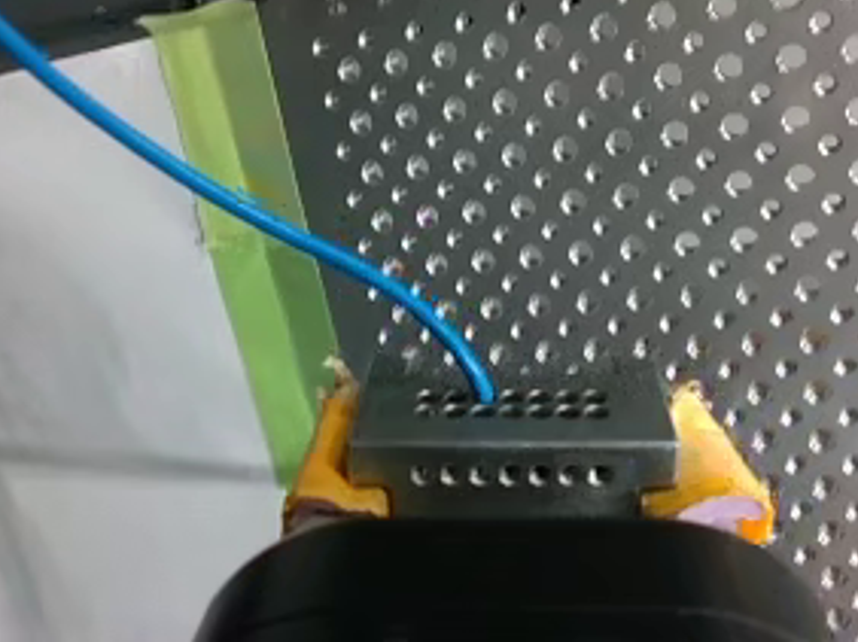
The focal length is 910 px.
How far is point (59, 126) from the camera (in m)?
0.406
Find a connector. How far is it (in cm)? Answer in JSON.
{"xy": [512, 430], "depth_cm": 11.4}
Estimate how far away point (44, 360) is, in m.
0.464
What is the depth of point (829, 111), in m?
0.302
